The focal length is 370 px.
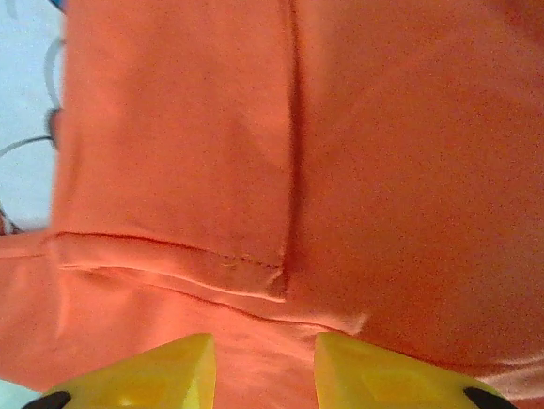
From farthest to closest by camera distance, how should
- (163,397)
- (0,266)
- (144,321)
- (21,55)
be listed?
(0,266), (144,321), (21,55), (163,397)

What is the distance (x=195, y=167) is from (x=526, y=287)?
8.9 cm

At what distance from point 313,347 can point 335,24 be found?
0.093 metres

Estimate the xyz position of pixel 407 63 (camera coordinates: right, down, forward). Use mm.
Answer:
(28, -29, 77)

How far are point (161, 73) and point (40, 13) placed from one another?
0.142 feet

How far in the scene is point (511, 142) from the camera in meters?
0.076

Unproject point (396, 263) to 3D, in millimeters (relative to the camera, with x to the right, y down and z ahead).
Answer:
(32, 16, 97)

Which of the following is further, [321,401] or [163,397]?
[321,401]

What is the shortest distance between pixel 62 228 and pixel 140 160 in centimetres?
4.1

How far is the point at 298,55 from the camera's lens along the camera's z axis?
0.084 metres

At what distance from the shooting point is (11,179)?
0.147 meters

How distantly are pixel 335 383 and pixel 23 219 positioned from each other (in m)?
0.153

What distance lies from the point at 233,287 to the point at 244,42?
66 mm

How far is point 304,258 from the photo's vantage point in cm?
10.4

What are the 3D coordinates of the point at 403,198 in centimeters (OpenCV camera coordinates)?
(3.1, -0.1, 9.0)

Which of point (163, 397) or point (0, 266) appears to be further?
point (0, 266)

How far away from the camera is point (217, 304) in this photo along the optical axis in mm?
130

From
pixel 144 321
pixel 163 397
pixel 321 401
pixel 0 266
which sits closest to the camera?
pixel 163 397

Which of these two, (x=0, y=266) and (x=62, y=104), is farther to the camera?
(x=0, y=266)

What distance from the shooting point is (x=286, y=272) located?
10.6 cm

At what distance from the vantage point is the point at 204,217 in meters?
0.111

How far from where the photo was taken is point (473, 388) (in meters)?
0.063

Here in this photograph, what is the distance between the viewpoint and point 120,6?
9.4 cm
